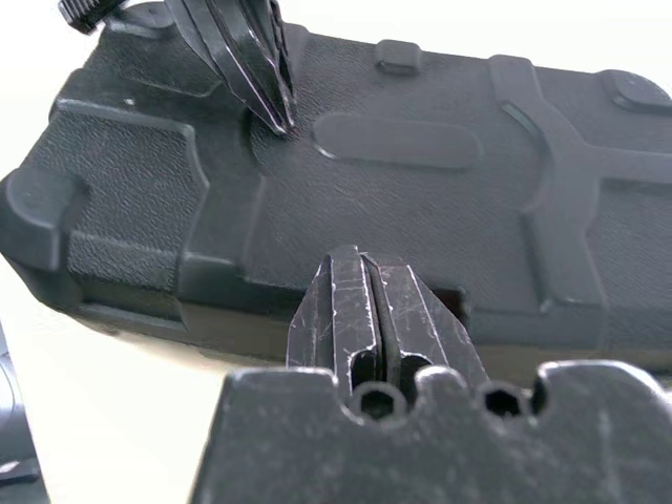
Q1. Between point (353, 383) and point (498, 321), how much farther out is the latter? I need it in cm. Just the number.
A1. 5.5

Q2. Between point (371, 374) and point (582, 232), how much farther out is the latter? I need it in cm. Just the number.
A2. 7.0

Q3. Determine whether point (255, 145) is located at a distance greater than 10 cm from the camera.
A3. Yes.

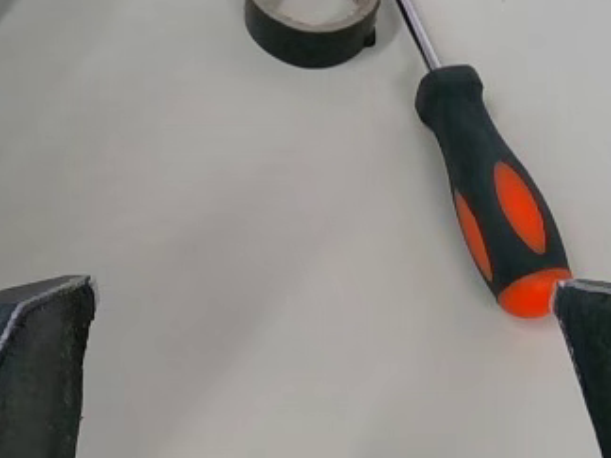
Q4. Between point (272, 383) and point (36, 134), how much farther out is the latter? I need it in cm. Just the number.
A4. 3.7

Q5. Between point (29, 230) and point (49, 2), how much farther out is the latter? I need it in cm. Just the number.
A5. 4.6

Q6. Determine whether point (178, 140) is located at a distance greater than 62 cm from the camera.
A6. No.

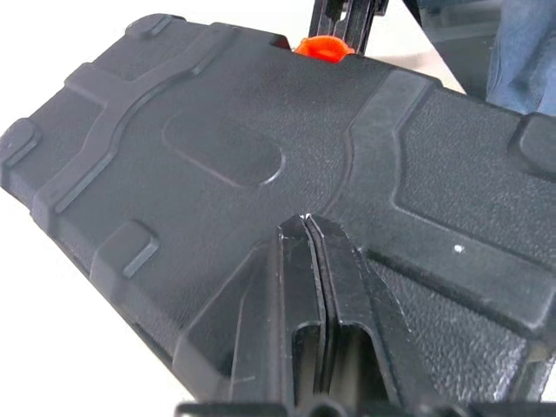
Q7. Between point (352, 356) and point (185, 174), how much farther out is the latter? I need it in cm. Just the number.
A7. 8.6

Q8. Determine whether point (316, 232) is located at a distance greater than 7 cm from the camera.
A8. Yes.

